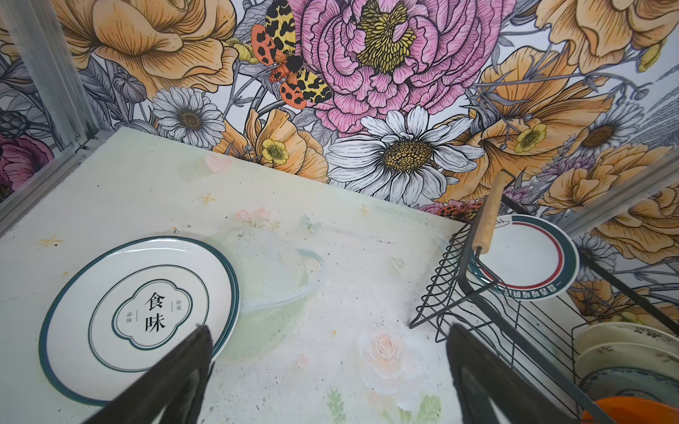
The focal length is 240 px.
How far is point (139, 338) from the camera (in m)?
0.27
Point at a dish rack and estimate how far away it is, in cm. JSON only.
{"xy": [522, 345], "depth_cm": 28.6}
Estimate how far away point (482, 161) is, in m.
0.54
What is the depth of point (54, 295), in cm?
28.5
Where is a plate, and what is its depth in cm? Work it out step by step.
Pixel: (531, 257)
Edge pixels: (513, 297), (548, 222)
Span in the image = √((548 − 513)² + (297 − 222)²) = 83 px
Real span ≈ 16.8 cm
Distance from the camera = focal length × real span ÷ span in the image = 240 × 16.8 ÷ 83 = 48.6 cm
